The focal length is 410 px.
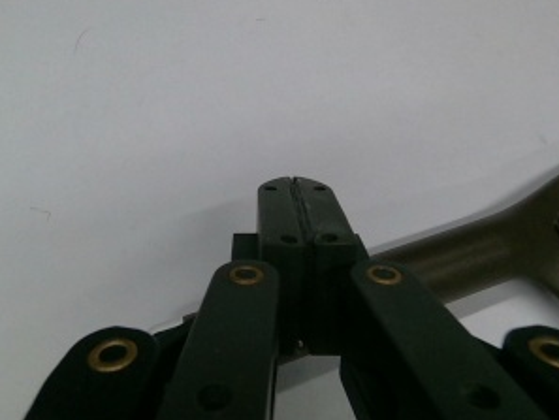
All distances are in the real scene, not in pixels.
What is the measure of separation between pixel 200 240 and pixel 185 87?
0.200ft

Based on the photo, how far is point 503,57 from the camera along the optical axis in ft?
0.54

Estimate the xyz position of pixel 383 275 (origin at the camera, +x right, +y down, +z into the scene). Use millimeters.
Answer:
(19, 12, 76)

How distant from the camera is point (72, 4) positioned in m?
0.17

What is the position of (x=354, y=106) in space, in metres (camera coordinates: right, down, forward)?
(0.027, -0.038, 0.151)

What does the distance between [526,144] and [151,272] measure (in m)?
0.14

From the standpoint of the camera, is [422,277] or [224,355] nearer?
[224,355]

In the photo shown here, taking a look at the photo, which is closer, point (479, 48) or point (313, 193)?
point (313, 193)

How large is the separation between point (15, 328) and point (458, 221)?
0.453 ft

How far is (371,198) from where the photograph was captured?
136 mm

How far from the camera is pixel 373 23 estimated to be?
169 millimetres

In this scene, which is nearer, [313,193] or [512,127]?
[313,193]

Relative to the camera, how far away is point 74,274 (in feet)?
0.40

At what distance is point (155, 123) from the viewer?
14.4 cm

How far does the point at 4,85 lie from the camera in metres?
0.15

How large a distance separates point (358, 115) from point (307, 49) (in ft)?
0.12

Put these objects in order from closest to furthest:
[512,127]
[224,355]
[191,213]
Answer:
1. [224,355]
2. [191,213]
3. [512,127]

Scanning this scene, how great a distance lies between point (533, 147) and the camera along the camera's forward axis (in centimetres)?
14.8

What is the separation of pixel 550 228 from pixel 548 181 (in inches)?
1.11

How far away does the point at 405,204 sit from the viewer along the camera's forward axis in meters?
0.14

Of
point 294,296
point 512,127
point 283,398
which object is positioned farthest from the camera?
point 512,127

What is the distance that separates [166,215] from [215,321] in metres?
0.07

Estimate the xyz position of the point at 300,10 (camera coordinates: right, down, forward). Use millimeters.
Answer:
(8, -83, 171)
